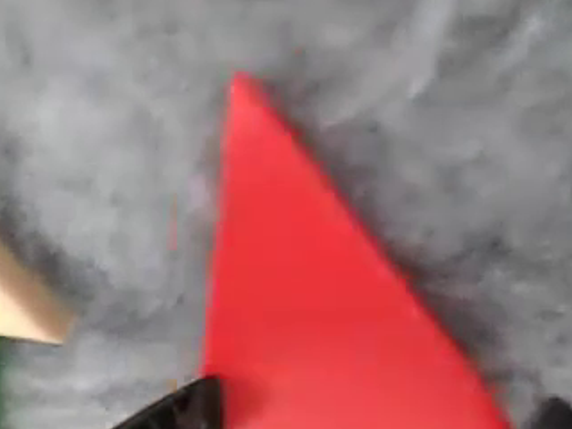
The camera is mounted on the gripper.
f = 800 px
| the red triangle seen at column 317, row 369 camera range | 115 mm |
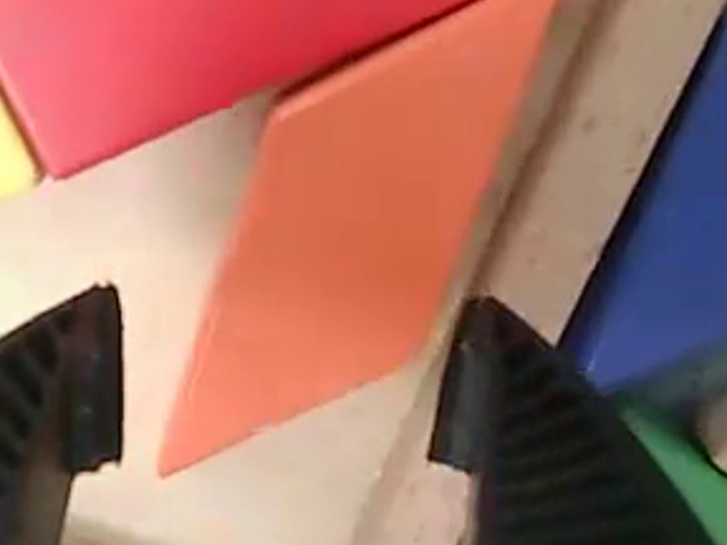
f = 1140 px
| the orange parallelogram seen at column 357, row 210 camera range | 128 mm |
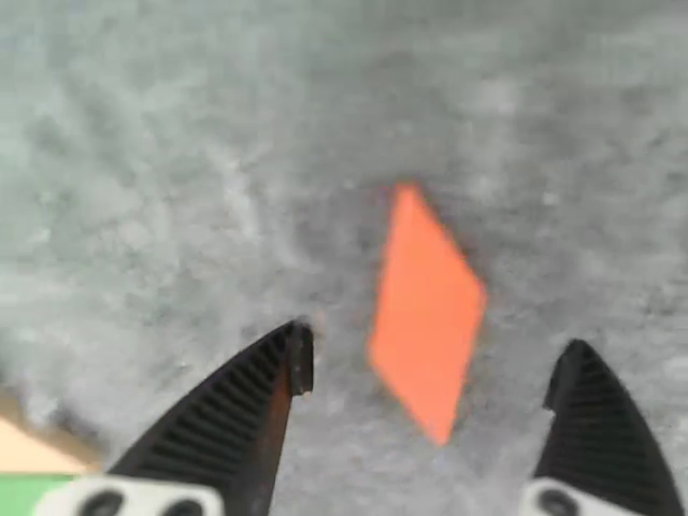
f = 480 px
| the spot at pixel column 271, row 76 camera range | 116 mm |
